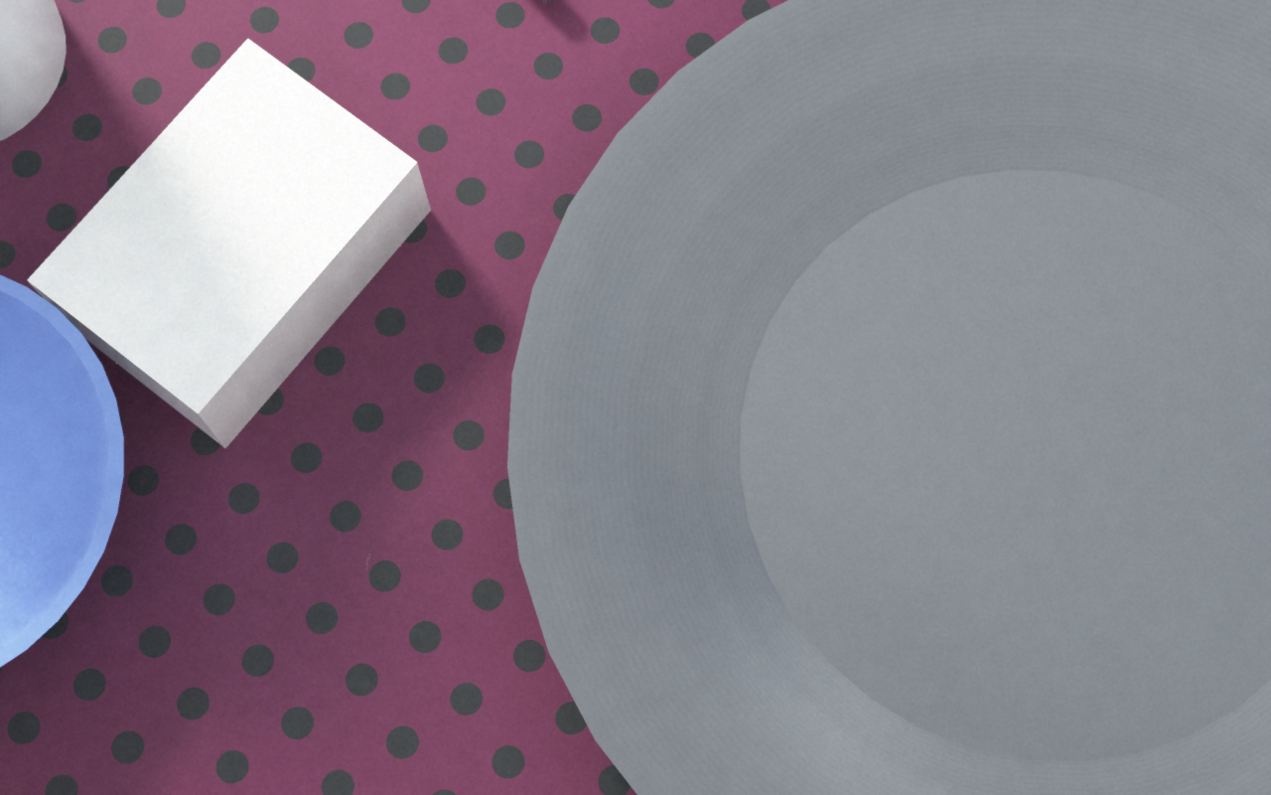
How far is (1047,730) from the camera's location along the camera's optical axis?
39.1 centimetres

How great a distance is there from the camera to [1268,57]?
16.58 inches

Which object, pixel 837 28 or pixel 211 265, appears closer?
pixel 211 265

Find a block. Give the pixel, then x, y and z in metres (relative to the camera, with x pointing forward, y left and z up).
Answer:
[235,241], at (0.399, 0.081, 0.032)

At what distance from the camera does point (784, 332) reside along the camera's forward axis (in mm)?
416

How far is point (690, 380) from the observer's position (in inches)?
16.09

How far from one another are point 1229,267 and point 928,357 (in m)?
0.068

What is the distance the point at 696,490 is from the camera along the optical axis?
402mm

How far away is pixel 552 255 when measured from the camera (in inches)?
16.02

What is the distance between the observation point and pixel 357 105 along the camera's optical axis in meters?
0.437

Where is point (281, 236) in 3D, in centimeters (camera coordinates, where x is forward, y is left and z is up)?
(40.0, 7.2, 3.3)

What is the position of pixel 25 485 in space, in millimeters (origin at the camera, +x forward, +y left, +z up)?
(408, 127, -18)

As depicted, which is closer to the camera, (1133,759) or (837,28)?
(1133,759)

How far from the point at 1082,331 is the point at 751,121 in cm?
8.3

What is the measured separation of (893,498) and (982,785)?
0.199 feet

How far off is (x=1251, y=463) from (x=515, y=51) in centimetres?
18.3

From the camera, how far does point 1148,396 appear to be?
0.411 meters

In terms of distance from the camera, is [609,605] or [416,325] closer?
[609,605]
